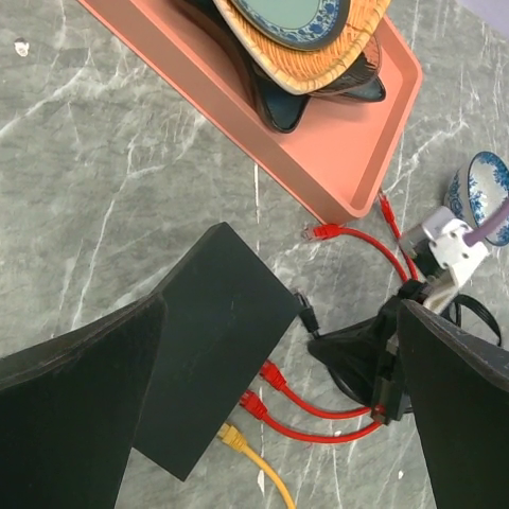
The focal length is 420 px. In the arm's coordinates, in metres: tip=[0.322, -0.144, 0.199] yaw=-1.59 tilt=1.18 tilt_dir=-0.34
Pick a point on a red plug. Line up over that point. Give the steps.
Red plug: at (269, 371)
Where the gripper would land: (128, 319)
Error right in the image: about 0.111 m
Error up in the image: about -0.038 m
Image right, in the arm's axes = (cos(yaw), sin(yaw)) = (cos(-1.59), sin(-1.59)) = (-0.019, -1.000)
Image up, in the arm's axes = (-sin(yaw), cos(yaw)) = (1.000, -0.019)
Move = error right * image right + error up * image up = 0.111 * (-0.019, -1.000) + (-0.038) * (1.000, -0.019) = (-0.040, -0.110) m
Goal = tip + move = (0.322, -0.144) + (-0.040, -0.110) = (0.282, -0.254) m
Distance to move = sqrt((-0.040)^2 + (-0.110)^2) = 0.117 m
Lined up before moving (within 0.02 m)? 0.117 >= 0.02, so no
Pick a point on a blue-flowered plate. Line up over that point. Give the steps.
Blue-flowered plate: at (304, 25)
Where the gripper would land: (128, 319)
Error right in the image: about 0.099 m
Error up in the image: about 0.243 m
Image right, in the arm's axes = (cos(yaw), sin(yaw)) = (cos(-1.59), sin(-1.59)) = (-0.019, -1.000)
Image up, in the arm's axes = (-sin(yaw), cos(yaw)) = (1.000, -0.019)
Move = error right * image right + error up * image up = 0.099 * (-0.019, -1.000) + 0.243 * (1.000, -0.019) = (0.241, -0.104) m
Goal = tip + move = (0.322, -0.144) + (0.241, -0.104) = (0.563, -0.248) m
Distance to move = sqrt(0.241^2 + (-0.104)^2) = 0.262 m
Lined up before moving (within 0.02 m)? 0.262 >= 0.02, so no
